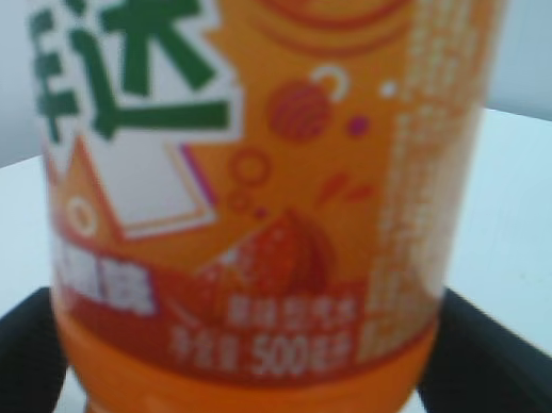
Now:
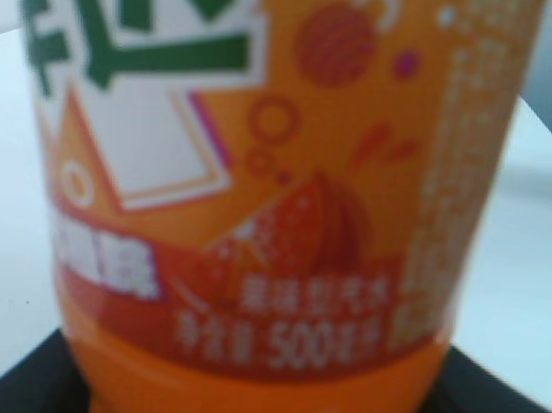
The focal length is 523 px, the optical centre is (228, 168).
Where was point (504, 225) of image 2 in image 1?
out of view
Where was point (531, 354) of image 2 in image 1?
out of view
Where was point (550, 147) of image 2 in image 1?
out of view
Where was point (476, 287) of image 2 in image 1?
out of view
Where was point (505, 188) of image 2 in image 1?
out of view
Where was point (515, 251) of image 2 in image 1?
out of view
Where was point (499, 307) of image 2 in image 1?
out of view
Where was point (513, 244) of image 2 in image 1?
out of view
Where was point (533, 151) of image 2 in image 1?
out of view
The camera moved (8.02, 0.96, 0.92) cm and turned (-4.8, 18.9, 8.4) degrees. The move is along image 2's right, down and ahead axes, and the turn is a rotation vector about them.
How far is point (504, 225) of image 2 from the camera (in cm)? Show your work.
In image 1: out of view, so can't triangulate
Depth ~ 40.3 cm
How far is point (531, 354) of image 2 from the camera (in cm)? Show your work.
In image 1: out of view, so can't triangulate
Depth ~ 29.6 cm
